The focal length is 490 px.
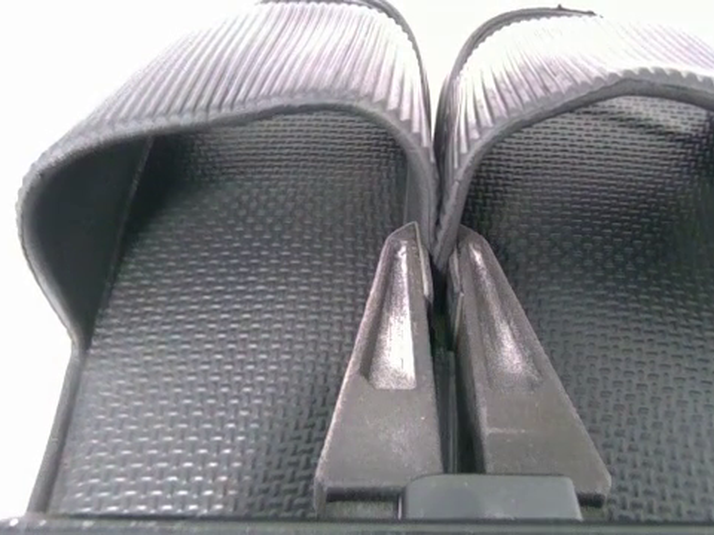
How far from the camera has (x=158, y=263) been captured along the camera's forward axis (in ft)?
0.41

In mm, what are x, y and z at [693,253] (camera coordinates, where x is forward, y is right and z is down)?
(113, 83, -3)

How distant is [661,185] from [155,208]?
0.13m

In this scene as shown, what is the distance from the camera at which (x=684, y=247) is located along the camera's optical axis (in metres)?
0.11

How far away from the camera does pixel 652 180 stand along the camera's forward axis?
0.12 metres

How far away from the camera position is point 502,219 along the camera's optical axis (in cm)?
12.2

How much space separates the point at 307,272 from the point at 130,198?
0.05 metres

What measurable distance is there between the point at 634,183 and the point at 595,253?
2.4 centimetres

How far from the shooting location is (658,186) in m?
0.12

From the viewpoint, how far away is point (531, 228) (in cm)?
12.1

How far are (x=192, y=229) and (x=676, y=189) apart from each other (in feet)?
0.41

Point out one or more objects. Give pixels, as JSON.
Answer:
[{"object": "black ribbed rubber slippers", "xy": [255, 283]}]

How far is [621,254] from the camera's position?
0.379 ft

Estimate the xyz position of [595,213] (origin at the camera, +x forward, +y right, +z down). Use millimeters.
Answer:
(121, 62, -14)

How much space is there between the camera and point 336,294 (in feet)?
0.38
